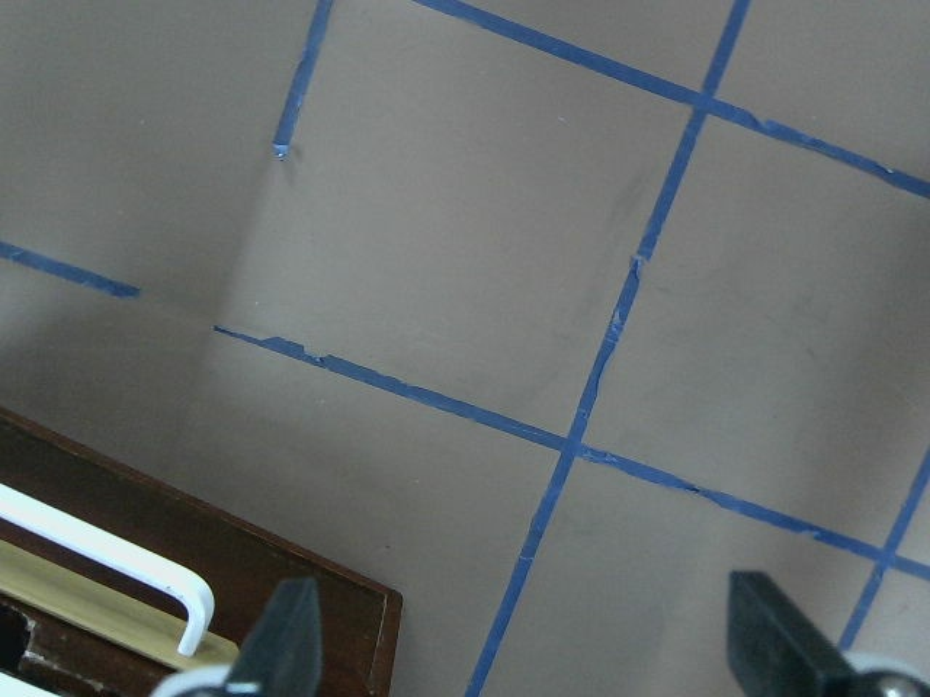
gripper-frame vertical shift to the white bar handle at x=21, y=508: Down 23 mm
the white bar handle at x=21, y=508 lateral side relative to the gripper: Left
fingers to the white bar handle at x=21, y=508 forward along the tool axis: 129 mm
